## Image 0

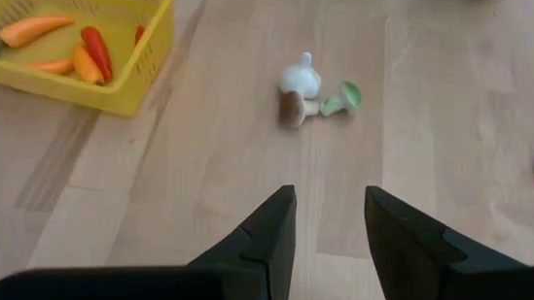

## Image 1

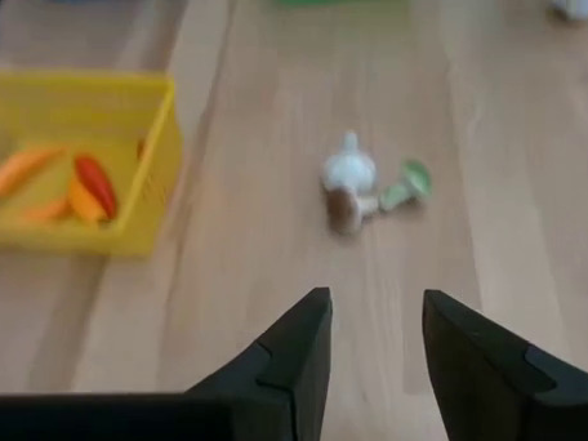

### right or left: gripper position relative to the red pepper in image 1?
Right.

